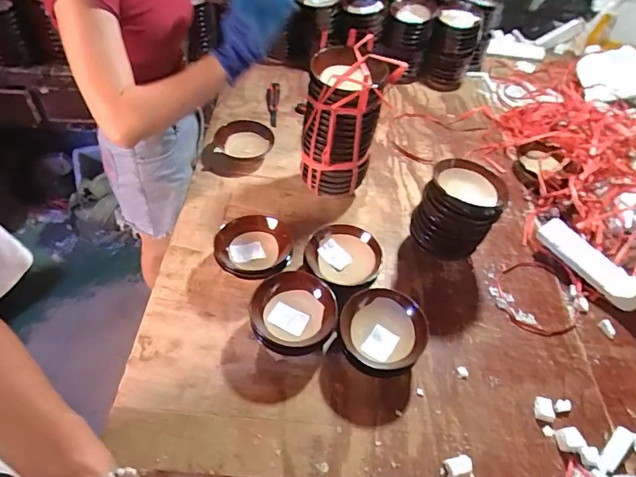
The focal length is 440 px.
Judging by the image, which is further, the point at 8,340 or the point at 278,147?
the point at 278,147

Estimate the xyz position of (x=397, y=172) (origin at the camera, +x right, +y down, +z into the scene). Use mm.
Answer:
(230, -189, 1263)

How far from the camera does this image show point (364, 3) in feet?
4.661

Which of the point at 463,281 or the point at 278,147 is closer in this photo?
the point at 463,281

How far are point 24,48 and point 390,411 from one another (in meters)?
1.425

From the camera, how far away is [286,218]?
1.071 meters

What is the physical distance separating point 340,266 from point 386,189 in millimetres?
336

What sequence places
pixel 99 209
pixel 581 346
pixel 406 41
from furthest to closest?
pixel 99 209, pixel 406 41, pixel 581 346

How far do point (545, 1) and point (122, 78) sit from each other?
70.83 inches

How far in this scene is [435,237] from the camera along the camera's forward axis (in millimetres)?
968

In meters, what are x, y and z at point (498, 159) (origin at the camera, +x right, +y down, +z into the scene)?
(0.551, -0.240, 1.335)

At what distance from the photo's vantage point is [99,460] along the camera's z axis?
36.5 centimetres

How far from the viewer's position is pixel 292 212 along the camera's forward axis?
107.1cm

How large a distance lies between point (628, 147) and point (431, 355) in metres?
0.909

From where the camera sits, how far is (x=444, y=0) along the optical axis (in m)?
1.504

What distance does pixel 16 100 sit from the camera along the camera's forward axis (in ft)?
4.521

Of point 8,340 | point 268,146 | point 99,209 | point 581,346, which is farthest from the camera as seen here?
point 99,209

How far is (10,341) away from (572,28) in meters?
2.215

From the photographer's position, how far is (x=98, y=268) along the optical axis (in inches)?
68.78

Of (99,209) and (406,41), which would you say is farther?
(99,209)

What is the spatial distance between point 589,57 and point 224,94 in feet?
4.399

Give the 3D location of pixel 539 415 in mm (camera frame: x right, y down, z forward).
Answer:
(412, 329, 815)

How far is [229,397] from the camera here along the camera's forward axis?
0.789 metres
